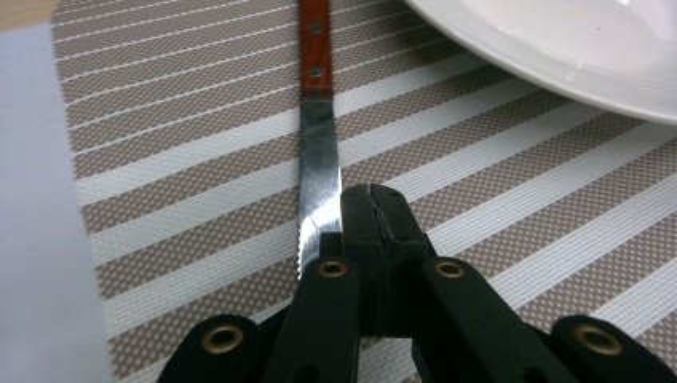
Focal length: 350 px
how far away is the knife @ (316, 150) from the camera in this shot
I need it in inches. Looks like 4.8 inches.
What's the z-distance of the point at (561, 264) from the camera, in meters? Roughly 0.113 meters.
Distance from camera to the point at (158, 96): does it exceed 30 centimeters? No.
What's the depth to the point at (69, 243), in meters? Looks like 0.108 meters.
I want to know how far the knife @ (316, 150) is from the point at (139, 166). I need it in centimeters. Just about 6.3 centimeters.
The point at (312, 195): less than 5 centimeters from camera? No.
